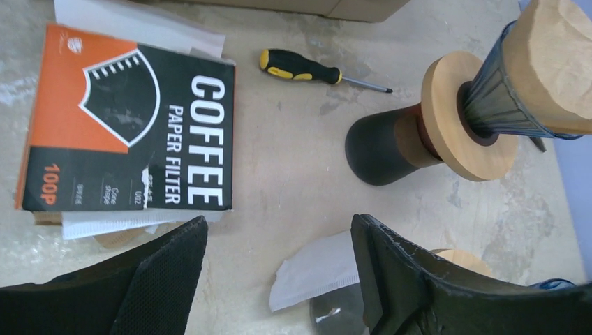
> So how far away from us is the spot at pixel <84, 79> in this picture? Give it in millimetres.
Around 207 millimetres.
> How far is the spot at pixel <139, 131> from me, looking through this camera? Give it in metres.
Maybe 0.219 metres.
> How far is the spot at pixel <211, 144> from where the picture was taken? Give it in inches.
It's about 9.6 inches away.
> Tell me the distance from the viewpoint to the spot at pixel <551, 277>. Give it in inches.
20.9 inches or so.
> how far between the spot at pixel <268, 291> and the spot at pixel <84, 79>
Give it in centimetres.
Just about 23.5 centimetres.
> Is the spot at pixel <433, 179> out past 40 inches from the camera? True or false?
false
